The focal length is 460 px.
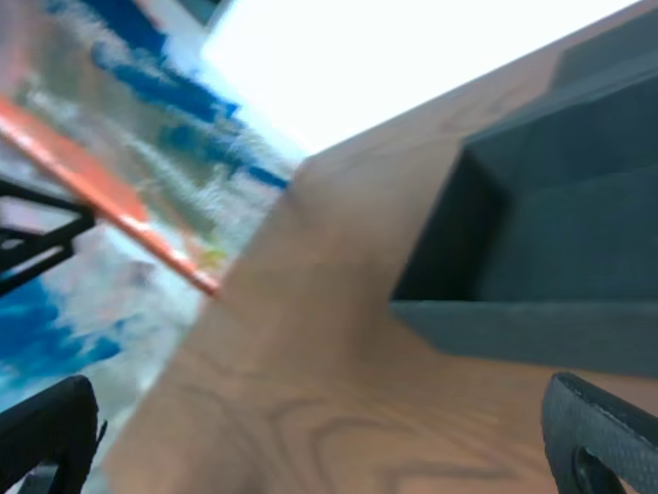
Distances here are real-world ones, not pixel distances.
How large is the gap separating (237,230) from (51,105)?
0.457 metres

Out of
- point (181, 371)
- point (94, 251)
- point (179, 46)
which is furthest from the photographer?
point (179, 46)

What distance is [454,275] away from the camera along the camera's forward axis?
0.395m

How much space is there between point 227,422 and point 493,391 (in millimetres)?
385

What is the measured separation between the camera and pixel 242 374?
64.8 cm

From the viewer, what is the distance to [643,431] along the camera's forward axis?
0.071m

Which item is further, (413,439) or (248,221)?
(248,221)

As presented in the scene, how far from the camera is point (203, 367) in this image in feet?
2.554

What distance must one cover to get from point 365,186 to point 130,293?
1.824ft

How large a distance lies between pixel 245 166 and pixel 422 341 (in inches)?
31.17

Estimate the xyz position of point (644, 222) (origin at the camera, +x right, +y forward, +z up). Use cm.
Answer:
(22.3, 33.0, 1.7)

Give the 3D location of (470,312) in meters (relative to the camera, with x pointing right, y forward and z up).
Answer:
(0.088, 0.288, -0.040)

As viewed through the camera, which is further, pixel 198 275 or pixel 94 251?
pixel 198 275

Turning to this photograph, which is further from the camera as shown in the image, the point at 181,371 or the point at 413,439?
the point at 181,371

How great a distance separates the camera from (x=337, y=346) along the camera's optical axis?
518 mm

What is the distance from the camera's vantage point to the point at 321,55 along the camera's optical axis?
2.826 ft

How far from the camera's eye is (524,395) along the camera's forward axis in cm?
31.5

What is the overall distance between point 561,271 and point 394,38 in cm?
53.2

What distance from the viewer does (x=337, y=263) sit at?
64.9 cm

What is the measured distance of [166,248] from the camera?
3.269 ft

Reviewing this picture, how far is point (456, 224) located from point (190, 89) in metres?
0.829

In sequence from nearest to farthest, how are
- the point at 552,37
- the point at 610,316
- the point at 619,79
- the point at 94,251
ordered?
the point at 610,316, the point at 619,79, the point at 552,37, the point at 94,251

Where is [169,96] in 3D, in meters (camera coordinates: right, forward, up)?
(-0.356, 1.006, 0.334)
